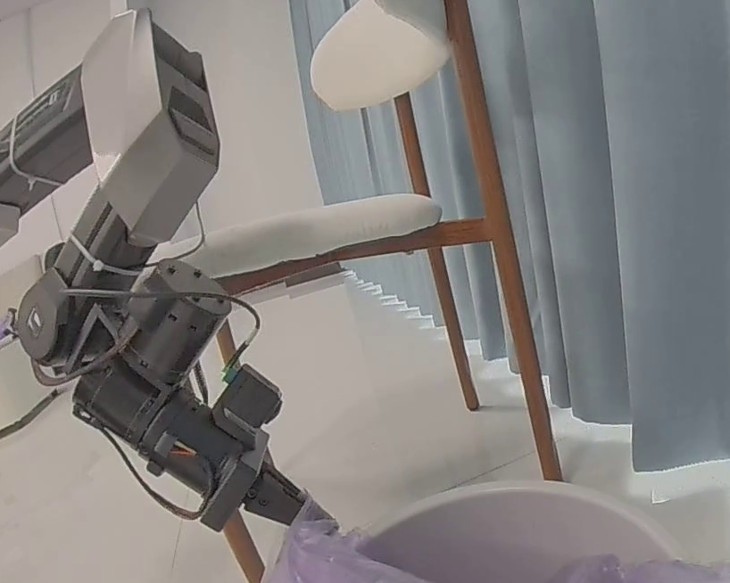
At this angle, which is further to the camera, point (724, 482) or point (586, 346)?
point (586, 346)

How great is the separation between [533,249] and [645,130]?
314mm

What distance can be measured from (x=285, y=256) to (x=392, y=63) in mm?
422

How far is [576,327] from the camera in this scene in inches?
26.16

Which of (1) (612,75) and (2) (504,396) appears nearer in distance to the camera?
(1) (612,75)

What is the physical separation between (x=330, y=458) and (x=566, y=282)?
59.3 centimetres

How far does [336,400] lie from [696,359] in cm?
96.0

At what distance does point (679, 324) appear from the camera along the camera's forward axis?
0.453 m

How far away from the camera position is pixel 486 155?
51.7cm

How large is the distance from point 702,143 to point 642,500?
46.6 cm

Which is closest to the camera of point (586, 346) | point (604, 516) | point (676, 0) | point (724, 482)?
point (604, 516)

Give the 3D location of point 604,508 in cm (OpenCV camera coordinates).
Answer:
(13.9, 13.1, 23.2)

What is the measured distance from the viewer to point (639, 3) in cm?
40.9

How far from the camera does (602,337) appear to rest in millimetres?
634

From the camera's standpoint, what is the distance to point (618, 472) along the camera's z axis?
0.573 metres

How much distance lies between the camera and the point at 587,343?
65.3cm

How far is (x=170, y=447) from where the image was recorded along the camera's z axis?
0.941 ft

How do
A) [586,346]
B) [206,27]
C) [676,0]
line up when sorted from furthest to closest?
[206,27] > [586,346] > [676,0]

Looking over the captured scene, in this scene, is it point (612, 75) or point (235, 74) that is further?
point (235, 74)

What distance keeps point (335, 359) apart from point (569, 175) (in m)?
1.164

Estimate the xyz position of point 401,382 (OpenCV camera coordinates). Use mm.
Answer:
(90, 238, 1232)

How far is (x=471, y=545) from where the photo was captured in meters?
0.279

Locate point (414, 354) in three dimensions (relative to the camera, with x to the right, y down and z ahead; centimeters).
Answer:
(14.7, 19.0, 143.0)
